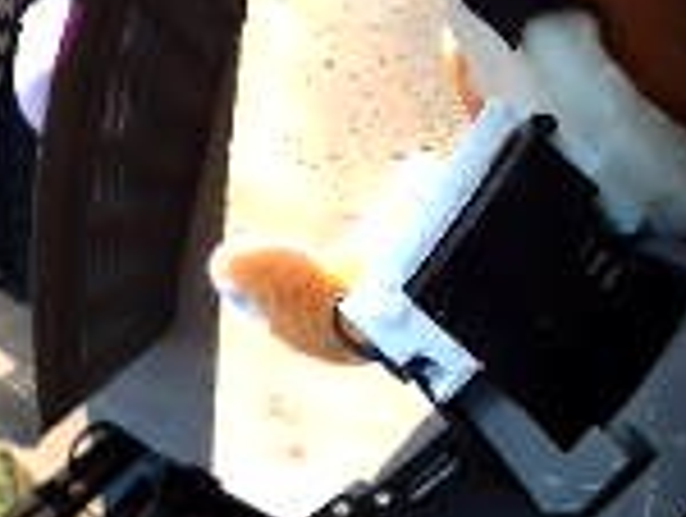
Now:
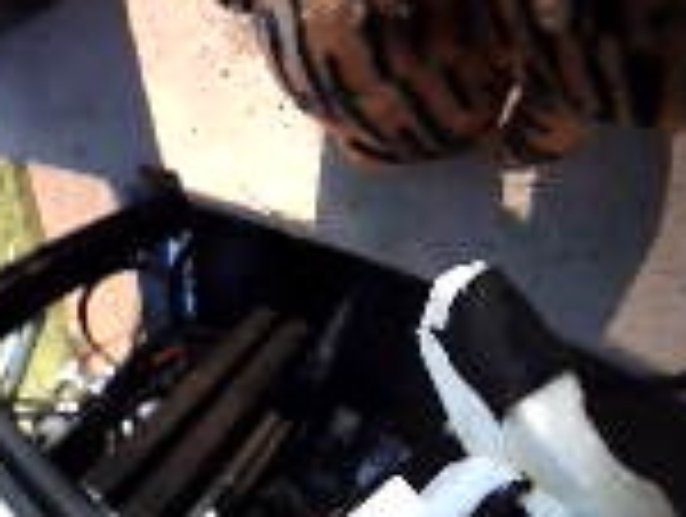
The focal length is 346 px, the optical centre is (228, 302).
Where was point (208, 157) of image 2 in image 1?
[248, 487]
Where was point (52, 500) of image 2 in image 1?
out of view
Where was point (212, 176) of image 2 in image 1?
[247, 494]
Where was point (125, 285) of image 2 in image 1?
hidden
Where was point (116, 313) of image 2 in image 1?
hidden
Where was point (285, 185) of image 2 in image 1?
[293, 514]
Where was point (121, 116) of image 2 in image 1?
[187, 438]
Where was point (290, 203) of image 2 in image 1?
out of view
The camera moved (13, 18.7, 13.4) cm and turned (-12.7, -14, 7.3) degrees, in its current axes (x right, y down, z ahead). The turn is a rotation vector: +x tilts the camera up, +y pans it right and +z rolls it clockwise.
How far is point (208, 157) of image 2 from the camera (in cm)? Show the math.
In image 1: (248, 487)
Lens distortion: too large to triangulate
Estimated depth ≈ 19.8 cm
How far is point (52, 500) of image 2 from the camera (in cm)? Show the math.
In image 1: out of view, so can't triangulate
Estimated depth ≈ 18.9 cm
